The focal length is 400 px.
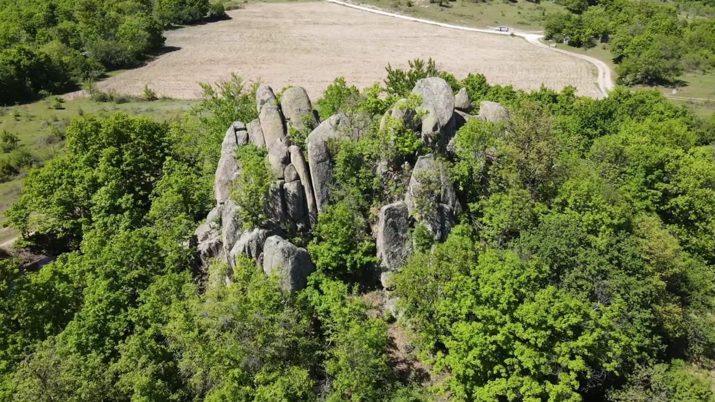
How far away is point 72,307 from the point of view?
3053 centimetres

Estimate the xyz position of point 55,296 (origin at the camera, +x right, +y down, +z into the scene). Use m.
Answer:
(-22.74, 7.16, 30.11)

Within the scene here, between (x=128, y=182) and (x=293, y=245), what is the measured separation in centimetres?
2194

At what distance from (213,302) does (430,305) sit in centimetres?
1532

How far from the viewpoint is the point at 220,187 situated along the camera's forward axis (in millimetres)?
36656

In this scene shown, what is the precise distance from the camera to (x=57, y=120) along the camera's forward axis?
260 ft

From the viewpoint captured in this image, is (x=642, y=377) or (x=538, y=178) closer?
(x=642, y=377)

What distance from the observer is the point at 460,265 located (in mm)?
29141

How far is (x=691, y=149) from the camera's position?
1740 inches

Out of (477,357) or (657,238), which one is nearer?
(477,357)

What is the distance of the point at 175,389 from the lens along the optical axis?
89.4ft

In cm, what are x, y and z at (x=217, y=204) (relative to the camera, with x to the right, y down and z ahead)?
(-1296, 34, 3709)

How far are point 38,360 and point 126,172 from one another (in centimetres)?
2187

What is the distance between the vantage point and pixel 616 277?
2895 cm

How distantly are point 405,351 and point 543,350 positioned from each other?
10.2 meters

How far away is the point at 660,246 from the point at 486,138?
16.0 metres

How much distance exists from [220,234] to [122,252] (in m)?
7.64

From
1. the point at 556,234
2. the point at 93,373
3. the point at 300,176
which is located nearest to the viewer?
the point at 93,373

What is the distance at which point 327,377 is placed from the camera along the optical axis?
2794 cm

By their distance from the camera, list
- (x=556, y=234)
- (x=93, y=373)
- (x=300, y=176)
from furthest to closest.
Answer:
(x=300, y=176) → (x=556, y=234) → (x=93, y=373)

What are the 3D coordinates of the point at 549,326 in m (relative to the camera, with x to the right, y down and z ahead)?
(12.57, 8.19, 26.16)

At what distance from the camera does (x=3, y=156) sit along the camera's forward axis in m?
65.6
